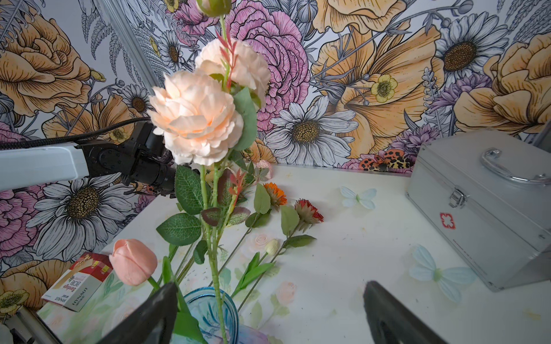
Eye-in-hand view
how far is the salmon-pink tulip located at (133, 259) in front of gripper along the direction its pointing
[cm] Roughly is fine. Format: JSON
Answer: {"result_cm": 7}
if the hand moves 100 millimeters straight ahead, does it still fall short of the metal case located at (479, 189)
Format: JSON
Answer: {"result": true}
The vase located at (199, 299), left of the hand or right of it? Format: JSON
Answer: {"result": "left"}
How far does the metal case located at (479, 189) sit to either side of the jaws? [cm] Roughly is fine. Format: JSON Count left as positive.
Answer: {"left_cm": -37}
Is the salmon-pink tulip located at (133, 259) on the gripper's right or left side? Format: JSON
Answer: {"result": "left"}
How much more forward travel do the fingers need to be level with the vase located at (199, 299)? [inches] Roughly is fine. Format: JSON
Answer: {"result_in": 4}
